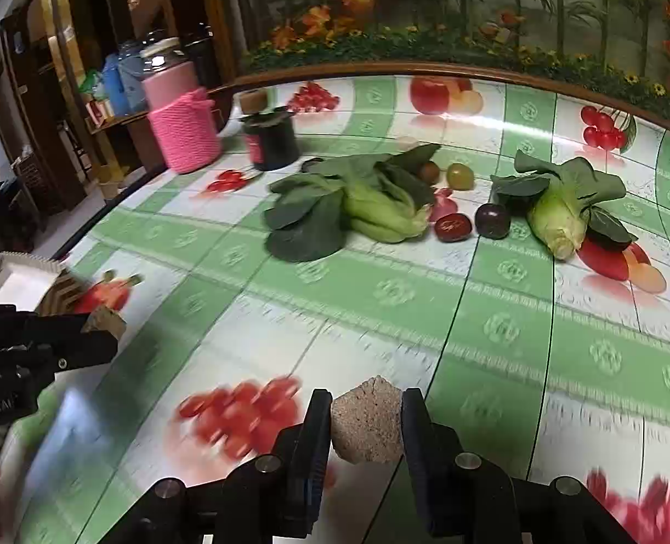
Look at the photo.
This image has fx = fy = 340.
Question: In this picture, how far from the camera is the dark plum located at (493, 221), in millimeters?
Answer: I'd estimate 218 millimeters.

Question: Which one is deeper in the image, the green-yellow fruit located at (460, 175) or the spot at pixel (180, 350)?
Answer: The green-yellow fruit located at (460, 175) is the more distant one.

Question: How much distance separates the camera from the red date located at (453, 227), in millimeters?
Answer: The camera is 221 millimeters from the red date located at (453, 227).

Question: closest to cam between the spot at pixel (268, 218) and the spot at pixel (211, 326)?
Answer: Should be the spot at pixel (211, 326).

Question: Could you estimate how far the tan rough fruit located at (368, 427) is from the camera, in millimeters?
Answer: I'd estimate 109 millimeters.

Question: Camera-to-spot at pixel (449, 204) range, in millimeters?
Answer: Maybe 264 millimeters.

Question: Of the spot at pixel (164, 108) and the spot at pixel (327, 318), which has the smaller depth?
Answer: The closer one is the spot at pixel (327, 318).

Question: how far is it the tan rough fruit located at (368, 427) to the dark plum located at (493, 221)
Use millimeters.
Answer: Around 174 millimeters.

